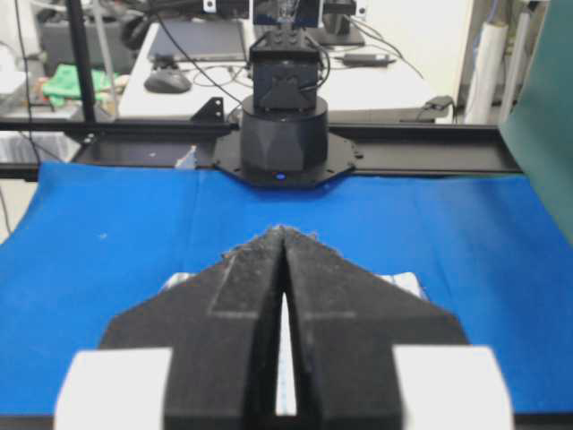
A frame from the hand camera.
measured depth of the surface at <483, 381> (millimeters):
79
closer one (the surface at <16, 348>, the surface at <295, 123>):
surface at <16, 348>
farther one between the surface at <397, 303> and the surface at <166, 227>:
surface at <166, 227>
